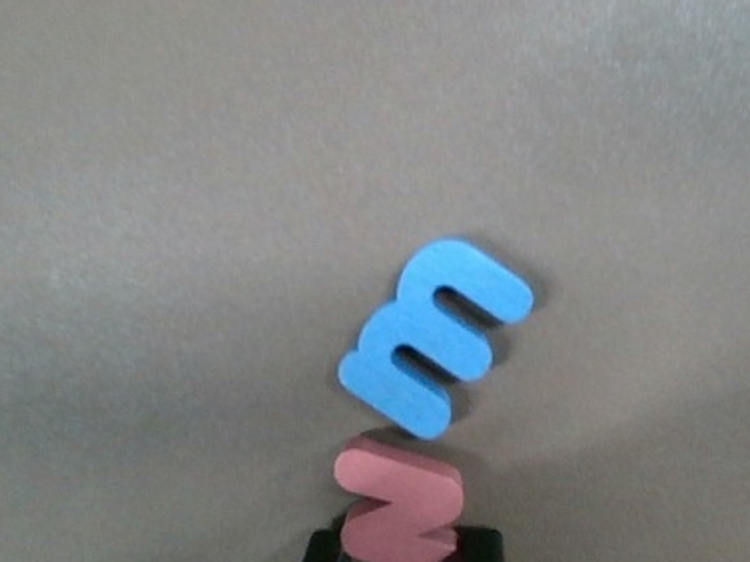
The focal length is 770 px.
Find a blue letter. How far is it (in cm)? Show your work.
Pixel: (435, 337)
Opposite edges: (379, 413), (490, 255)
Size in pixels = sqrt((490 - 379)**2 + (413 - 255)**2) = 193 px
Real size ~ 3.8 cm
Depth = focal length * real size / size in pixels = 770 * 3.8 / 193 = 15.2 cm
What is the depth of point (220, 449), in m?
0.161
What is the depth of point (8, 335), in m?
0.159
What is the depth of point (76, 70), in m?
0.152
